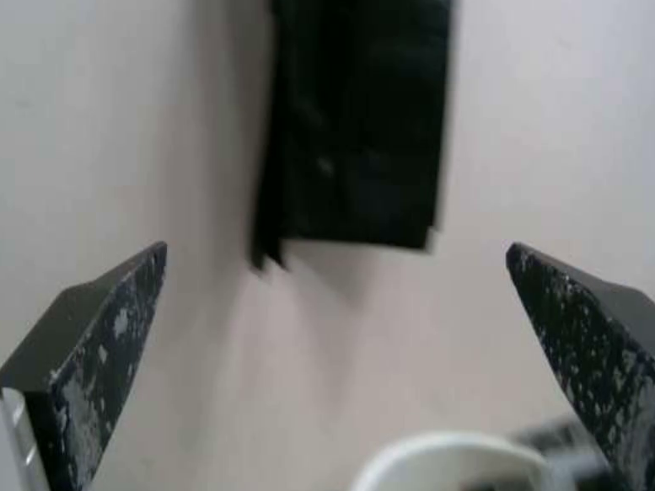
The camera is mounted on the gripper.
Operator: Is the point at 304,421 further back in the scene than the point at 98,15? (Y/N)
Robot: Y
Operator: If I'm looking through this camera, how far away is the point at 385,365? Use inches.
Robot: approximately 24.1 inches
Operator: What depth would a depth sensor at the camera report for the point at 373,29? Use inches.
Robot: approximately 16.4 inches
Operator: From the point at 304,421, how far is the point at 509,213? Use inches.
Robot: approximately 15.2 inches
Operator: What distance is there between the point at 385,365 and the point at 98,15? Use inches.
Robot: approximately 19.1 inches
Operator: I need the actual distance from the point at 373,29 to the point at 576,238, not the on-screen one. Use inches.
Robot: approximately 20.0 inches
